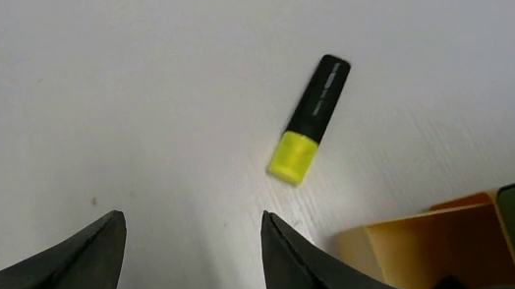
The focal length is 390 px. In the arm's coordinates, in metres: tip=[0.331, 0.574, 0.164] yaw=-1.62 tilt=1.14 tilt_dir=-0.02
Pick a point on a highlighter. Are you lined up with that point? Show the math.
Highlighter: at (297, 148)
Spot straight below the gripper: (210, 248)
Error right in the image ≈ 0.064 m
Error up in the image ≈ 0.070 m
Image right, in the arm's axes = (cos(yaw), sin(yaw)) = (cos(-1.62), sin(-1.62)) = (-0.049, -0.999)
Image up, in the arm's axes = (-sin(yaw), cos(yaw)) = (0.999, -0.049)
Move = error right * image right + error up * image up = 0.064 * (-0.049, -0.999) + 0.070 * (0.999, -0.049) = (0.067, -0.067) m
Goal = tip + move = (0.331, 0.574) + (0.067, -0.067) = (0.398, 0.507) m
Distance to move = sqrt(0.067^2 + (-0.067)^2) = 0.095 m
Lined up (within 0.02 m)? 0.095 >= 0.02, so no
